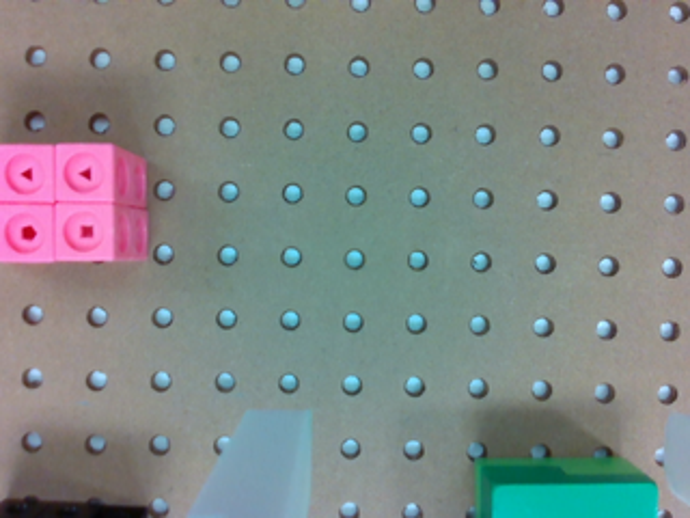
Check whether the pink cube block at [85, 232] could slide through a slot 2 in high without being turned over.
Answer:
Yep.
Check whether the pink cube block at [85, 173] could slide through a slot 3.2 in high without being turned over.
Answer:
Yep.
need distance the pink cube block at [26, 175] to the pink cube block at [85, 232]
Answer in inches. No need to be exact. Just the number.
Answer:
1
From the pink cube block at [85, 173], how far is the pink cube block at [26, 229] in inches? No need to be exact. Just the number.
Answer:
1
